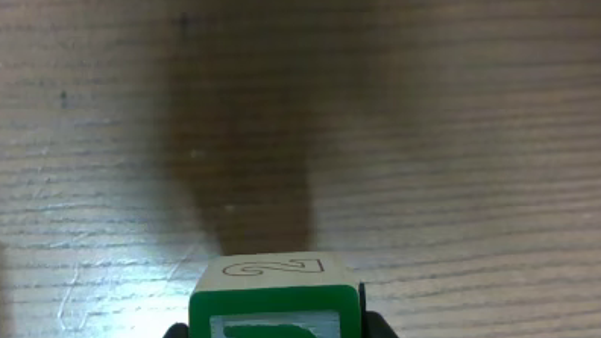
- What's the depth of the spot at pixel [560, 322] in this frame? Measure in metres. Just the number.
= 0.155
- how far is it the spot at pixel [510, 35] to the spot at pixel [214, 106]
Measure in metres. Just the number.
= 0.086
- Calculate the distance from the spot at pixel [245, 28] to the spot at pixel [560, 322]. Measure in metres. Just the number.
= 0.129
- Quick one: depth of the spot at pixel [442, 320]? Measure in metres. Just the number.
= 0.150
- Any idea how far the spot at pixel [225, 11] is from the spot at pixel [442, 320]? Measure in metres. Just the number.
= 0.109
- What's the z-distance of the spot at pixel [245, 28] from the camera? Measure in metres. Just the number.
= 0.134
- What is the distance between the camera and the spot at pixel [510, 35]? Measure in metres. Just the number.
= 0.144
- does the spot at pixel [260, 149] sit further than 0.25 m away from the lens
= nope
